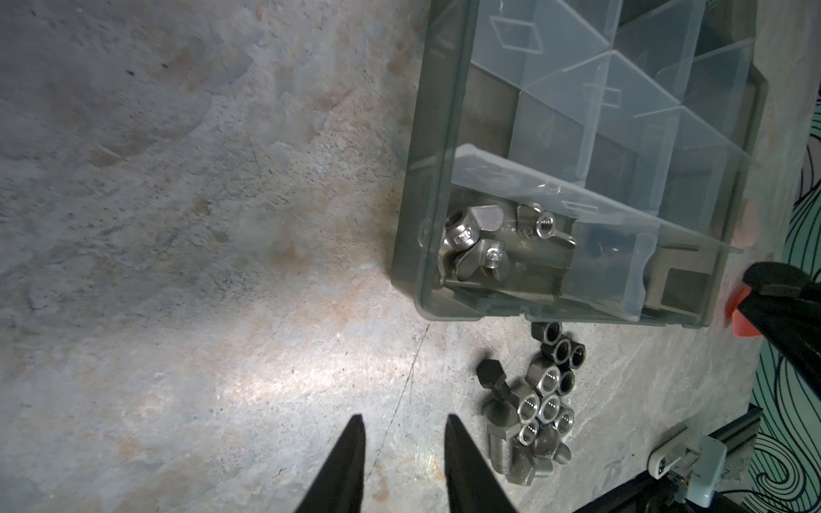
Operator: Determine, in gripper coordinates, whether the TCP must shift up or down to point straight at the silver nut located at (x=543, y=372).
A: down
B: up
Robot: A
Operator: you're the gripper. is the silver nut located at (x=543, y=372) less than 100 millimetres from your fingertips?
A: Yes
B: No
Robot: B
